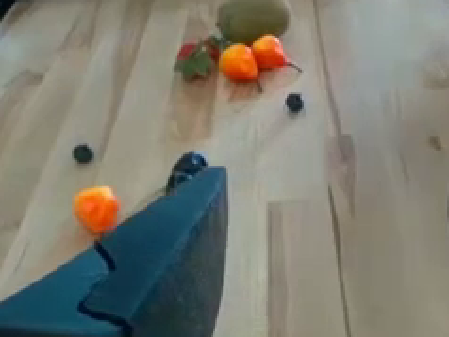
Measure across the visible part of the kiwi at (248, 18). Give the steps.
Physical span: about 7.1 cm
Edges: (217, 22), (290, 14)
Span in pixels = sqrt((290 - 217)^2 + (22 - 14)^2) = 73 px
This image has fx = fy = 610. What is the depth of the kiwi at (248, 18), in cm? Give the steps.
Depth = focal length * physical span / span in pixels = 610 * 7.1 / 73 = 59.3 cm
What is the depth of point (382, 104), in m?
0.503
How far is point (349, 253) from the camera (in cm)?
38.1
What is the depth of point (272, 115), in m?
0.507
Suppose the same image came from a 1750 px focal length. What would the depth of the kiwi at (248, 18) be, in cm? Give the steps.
Depth = focal length * physical span / span in pixels = 1750 * 7.1 / 73 = 170.2 cm
